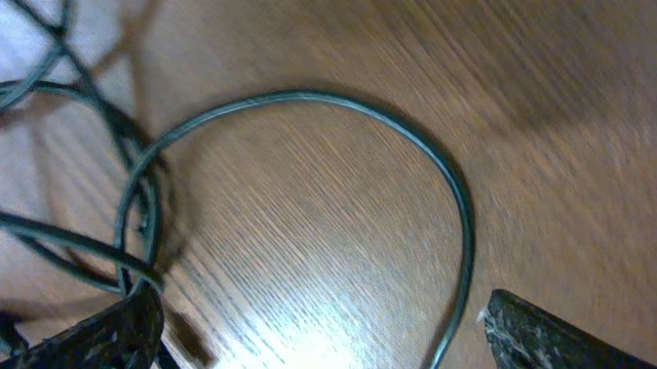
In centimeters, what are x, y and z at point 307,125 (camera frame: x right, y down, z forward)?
(-0.9, -2.8, 16.0)

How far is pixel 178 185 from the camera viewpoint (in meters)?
0.174

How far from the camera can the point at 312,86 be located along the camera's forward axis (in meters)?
0.157

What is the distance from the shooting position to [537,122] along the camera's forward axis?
0.146 m

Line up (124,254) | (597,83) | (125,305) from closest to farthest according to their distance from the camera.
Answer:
(125,305) → (597,83) → (124,254)

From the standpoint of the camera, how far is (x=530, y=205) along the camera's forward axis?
15.1 centimetres

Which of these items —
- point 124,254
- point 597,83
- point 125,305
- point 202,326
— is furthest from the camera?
point 202,326

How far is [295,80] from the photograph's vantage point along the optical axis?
0.516 ft

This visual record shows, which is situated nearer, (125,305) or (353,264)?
(125,305)

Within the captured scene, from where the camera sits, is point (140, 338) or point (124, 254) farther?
point (124, 254)

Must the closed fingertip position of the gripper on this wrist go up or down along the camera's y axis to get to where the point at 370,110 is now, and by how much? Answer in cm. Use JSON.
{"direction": "up", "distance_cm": 6.8}

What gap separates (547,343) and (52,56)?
0.752ft

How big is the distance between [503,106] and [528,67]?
0.062 ft

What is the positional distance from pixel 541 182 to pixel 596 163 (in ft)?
0.078

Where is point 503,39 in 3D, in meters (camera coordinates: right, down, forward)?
(0.077, -0.062, 0.142)

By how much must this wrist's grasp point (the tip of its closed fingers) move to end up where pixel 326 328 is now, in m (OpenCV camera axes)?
(0.001, 0.041, 0.079)

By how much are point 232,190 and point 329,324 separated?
0.086 meters

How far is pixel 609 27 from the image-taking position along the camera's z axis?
0.136m

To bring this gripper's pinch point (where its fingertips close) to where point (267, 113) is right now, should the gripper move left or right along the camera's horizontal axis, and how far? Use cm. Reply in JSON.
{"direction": "left", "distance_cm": 2.8}

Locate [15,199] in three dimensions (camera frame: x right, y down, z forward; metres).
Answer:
(-0.177, 0.009, 0.189)

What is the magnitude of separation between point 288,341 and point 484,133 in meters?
0.144

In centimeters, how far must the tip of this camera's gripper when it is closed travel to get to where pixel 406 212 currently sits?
7.8

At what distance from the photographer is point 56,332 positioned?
0.653 ft

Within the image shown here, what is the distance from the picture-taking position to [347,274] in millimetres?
168

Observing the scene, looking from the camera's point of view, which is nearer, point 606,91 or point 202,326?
point 606,91

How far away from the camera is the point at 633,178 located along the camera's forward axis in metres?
0.144

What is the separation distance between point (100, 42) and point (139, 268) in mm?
117
